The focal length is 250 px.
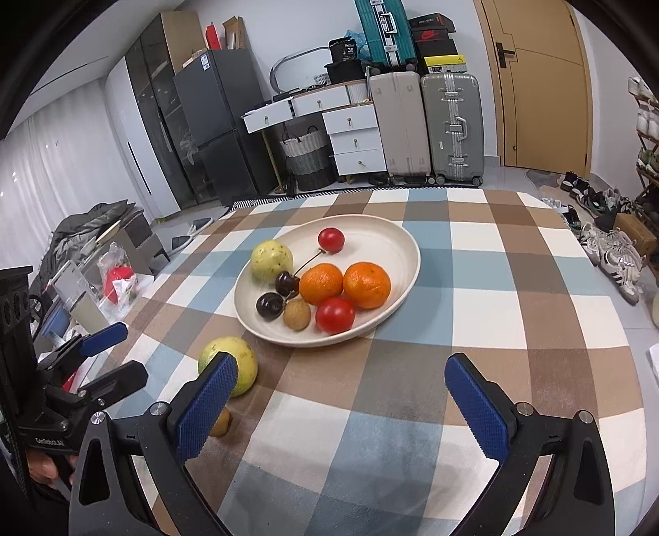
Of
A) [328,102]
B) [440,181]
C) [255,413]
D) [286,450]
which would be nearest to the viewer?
[286,450]

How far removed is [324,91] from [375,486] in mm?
2008

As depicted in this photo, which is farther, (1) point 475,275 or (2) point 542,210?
(2) point 542,210

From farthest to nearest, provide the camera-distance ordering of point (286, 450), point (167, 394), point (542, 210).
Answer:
1. point (542, 210)
2. point (167, 394)
3. point (286, 450)

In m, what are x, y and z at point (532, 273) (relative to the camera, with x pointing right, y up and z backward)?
(0.224, 0.013, -0.234)

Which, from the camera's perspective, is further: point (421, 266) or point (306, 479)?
point (421, 266)

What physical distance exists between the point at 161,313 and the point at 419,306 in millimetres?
399

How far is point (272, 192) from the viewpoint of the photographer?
2328mm

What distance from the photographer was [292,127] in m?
2.170

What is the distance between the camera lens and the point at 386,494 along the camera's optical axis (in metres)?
0.125

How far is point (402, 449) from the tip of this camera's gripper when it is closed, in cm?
9.3

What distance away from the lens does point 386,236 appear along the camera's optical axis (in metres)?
0.323

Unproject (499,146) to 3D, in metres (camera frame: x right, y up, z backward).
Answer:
(1.685, 1.482, -2.008)

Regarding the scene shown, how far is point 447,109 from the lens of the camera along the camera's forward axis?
1349 millimetres

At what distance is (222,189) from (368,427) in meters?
2.790

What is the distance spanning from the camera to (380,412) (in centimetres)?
17.6

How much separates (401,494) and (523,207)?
0.446 meters

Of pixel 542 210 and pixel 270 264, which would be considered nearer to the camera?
pixel 270 264

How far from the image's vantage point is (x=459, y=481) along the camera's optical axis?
11.9 cm

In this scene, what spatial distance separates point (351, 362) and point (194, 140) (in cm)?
278.0

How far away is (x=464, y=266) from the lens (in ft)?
0.893

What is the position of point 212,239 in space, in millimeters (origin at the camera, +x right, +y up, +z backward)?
(-294, 104, -515)

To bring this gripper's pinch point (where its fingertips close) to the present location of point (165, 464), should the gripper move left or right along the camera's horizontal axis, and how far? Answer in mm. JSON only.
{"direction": "left", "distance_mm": 46}

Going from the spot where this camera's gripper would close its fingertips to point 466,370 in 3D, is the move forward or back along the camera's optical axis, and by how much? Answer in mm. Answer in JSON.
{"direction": "back", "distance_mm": 39}

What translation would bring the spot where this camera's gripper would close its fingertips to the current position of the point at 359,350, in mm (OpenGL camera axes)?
(15, -23, -95)

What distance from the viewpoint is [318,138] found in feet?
6.151

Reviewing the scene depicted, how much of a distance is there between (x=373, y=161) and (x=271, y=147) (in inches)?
40.28
